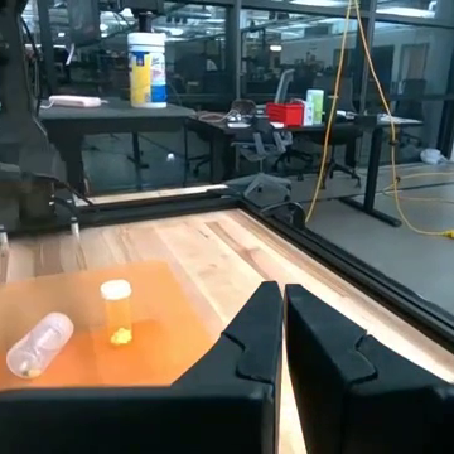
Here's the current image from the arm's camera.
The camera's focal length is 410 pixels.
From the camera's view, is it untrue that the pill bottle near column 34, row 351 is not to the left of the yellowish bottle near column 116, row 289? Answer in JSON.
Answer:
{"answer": "yes"}
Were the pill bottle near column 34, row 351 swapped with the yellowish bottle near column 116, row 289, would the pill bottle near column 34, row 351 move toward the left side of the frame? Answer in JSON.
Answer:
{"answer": "no"}
